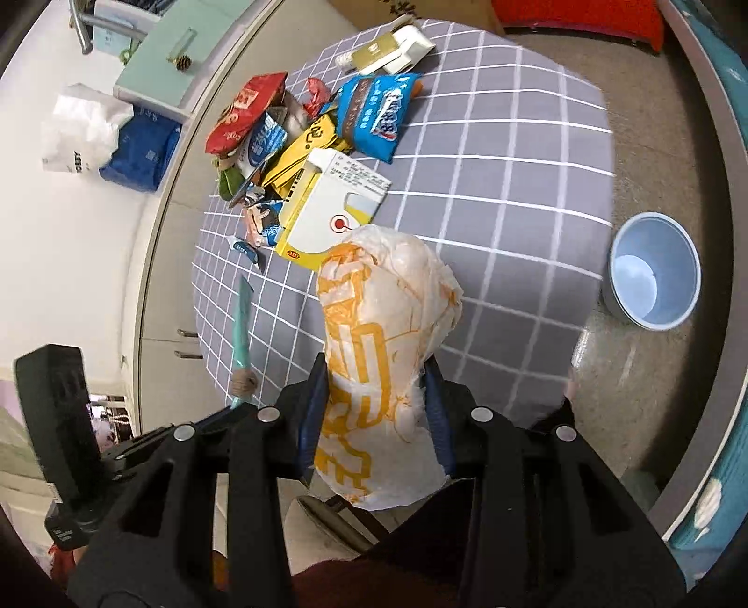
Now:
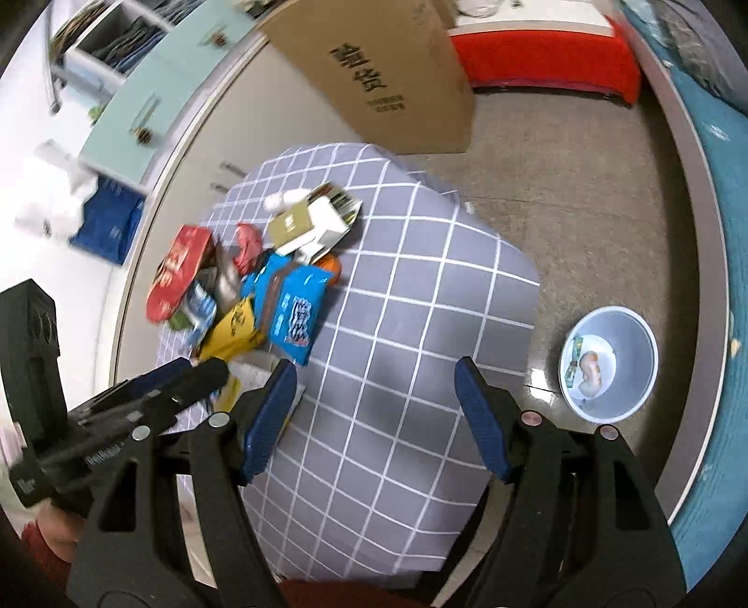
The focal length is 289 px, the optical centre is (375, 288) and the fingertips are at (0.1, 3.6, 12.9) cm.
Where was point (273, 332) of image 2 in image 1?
[359, 126]
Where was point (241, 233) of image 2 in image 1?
[312, 83]
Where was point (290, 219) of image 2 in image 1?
[374, 46]
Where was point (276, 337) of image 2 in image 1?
[362, 131]
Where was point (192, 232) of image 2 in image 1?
[264, 78]
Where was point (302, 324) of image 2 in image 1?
[392, 114]
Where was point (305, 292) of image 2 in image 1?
[397, 85]
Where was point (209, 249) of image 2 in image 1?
[282, 90]
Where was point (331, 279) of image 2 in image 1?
[414, 91]
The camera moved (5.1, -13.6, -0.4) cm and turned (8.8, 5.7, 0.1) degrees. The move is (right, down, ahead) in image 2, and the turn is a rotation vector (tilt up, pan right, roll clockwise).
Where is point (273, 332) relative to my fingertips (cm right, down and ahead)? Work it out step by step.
Match in image 1: (359, 126)
Lens distortion: too large to triangulate
Depth by eye ≈ 22.9 cm
Right of the camera ≈ -8.6 cm
Down from the camera ≈ 3.7 cm
From the fingertips = (right, down, depth) − fingertips = (-8.6, 3.7, 22.9) − (0.1, 3.6, 12.9) = (-8.7, 0.1, 10.0) cm
Would closing now pinch that exact spot? no
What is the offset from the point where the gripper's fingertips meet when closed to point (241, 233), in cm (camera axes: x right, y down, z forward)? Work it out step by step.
Match in image 1: (312, 83)
Lens distortion: too large to triangulate
Depth by eye ≈ 30.6 cm
Right of the camera ≈ -15.6 cm
Down from the camera ≈ -6.4 cm
From the fingertips = (right, down, depth) − fingertips = (-15.6, -6.4, 30.6) − (0.1, 3.6, 12.9) = (-15.7, -10.0, 17.7) cm
Would closing now pinch that exact spot? no
